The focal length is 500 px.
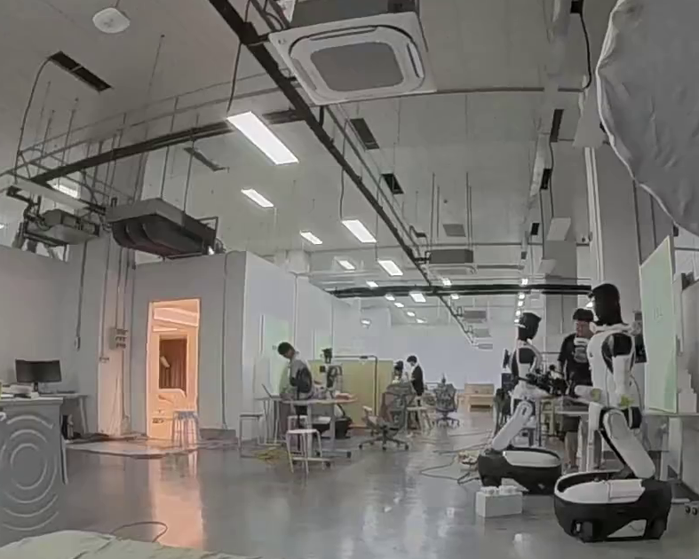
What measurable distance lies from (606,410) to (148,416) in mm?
7065

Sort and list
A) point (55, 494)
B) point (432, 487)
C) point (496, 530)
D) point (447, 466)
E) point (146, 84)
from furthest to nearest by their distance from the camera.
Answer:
1. point (146, 84)
2. point (447, 466)
3. point (432, 487)
4. point (496, 530)
5. point (55, 494)

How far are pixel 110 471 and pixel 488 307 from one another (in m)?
5.920

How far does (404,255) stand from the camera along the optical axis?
8.409 meters

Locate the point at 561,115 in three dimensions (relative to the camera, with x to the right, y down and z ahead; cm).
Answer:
(301.5, -255.8, 688.8)

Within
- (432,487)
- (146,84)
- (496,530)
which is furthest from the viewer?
(146,84)

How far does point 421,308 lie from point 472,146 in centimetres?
293.1

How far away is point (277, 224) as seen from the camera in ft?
29.478

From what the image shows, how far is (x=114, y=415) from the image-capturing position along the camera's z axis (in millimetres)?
7583

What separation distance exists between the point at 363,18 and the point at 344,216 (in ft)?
17.656

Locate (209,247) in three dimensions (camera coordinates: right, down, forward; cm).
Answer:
(-232.3, -59.0, 827.4)

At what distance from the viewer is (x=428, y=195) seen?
29.798ft

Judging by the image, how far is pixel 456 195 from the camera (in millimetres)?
8832

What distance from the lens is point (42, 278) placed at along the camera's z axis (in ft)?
24.709

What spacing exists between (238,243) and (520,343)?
5937mm

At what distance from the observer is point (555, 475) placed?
3.594 meters

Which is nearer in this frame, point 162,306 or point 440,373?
point 440,373

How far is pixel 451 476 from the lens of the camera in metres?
4.796

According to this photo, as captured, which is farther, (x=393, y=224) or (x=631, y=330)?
(x=393, y=224)

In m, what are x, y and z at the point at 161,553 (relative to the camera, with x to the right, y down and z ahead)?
(-0.531, 0.697, 1.157)

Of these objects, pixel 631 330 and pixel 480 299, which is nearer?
pixel 631 330

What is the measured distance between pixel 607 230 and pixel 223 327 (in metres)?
5.721

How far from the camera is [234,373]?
7.481 metres
